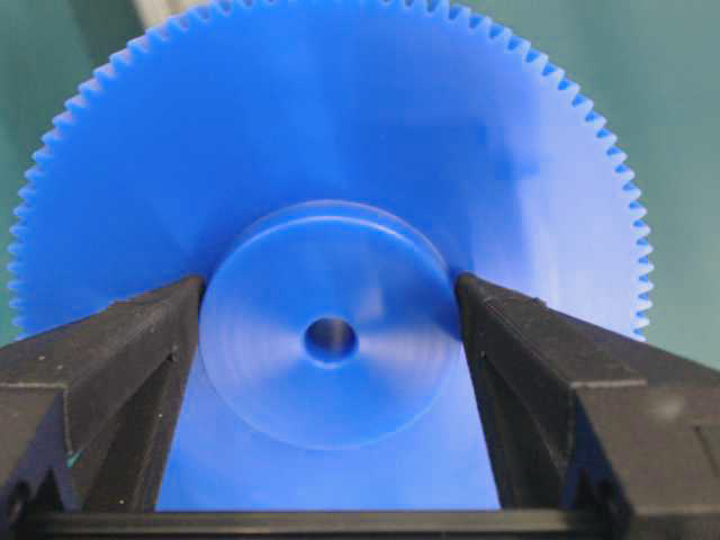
Give the pixel coordinates of a large gear.
(327, 282)
Which object, the spot at (259, 239) or the spot at (531, 403), has more distance to the camera?
the spot at (259, 239)
